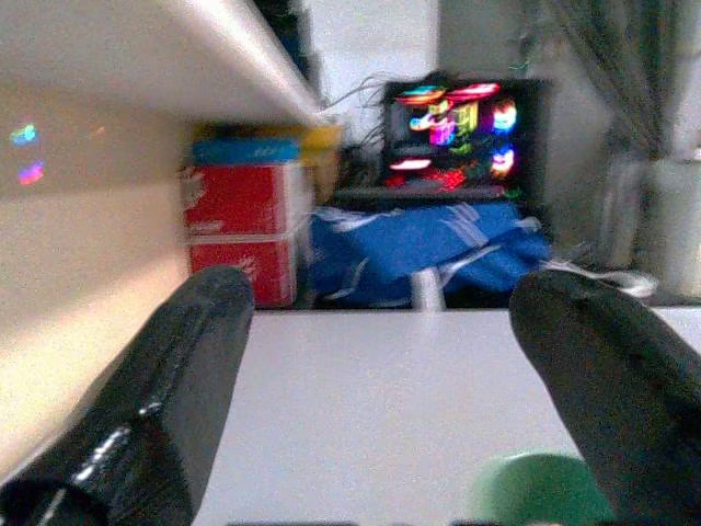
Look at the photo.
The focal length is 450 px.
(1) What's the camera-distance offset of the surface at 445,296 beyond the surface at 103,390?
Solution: around 580 millimeters
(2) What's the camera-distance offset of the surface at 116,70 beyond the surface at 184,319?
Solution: around 243 millimeters
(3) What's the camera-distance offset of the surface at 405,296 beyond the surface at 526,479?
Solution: around 424 millimeters
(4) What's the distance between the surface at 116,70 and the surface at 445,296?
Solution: around 484 millimeters
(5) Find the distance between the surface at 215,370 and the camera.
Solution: around 76 millimeters
